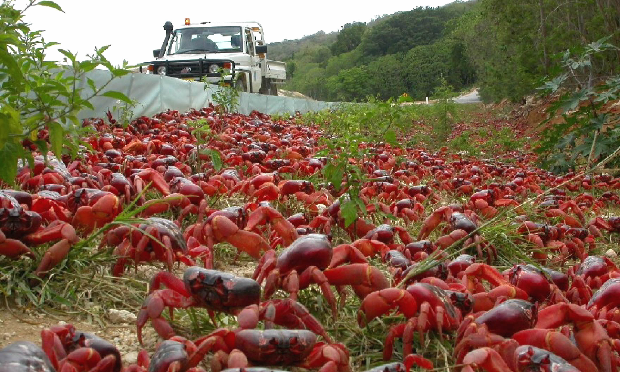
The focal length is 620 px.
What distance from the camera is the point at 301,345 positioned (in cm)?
216

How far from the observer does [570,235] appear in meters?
5.47

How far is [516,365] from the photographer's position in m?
2.23

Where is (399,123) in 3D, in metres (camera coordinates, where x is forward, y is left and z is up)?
(7.11, -1.02, 0.71)

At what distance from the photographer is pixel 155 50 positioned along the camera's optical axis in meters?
21.2

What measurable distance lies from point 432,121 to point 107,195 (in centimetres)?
2037

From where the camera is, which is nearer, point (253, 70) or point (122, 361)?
point (122, 361)

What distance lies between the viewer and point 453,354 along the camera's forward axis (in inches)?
100.0

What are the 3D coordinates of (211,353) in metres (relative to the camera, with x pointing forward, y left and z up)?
(2.42, 0.38, -0.66)

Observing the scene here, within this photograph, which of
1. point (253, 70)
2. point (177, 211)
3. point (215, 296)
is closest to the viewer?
point (215, 296)

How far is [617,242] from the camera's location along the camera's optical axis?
6.32m

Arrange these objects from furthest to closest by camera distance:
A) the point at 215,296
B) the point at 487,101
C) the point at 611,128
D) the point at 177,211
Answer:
the point at 487,101
the point at 611,128
the point at 177,211
the point at 215,296

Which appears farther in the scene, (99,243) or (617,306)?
(99,243)

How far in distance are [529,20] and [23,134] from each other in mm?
27904

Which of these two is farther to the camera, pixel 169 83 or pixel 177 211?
pixel 169 83

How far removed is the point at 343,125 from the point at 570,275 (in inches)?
295

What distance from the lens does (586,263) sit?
4215 mm

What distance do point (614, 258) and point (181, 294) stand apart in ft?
15.1

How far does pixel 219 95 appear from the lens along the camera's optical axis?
13.7 meters

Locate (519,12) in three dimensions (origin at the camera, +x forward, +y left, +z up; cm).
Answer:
(2889, -976, 811)

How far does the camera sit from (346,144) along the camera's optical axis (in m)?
5.63

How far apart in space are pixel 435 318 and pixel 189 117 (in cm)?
1003

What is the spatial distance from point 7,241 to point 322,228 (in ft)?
8.13
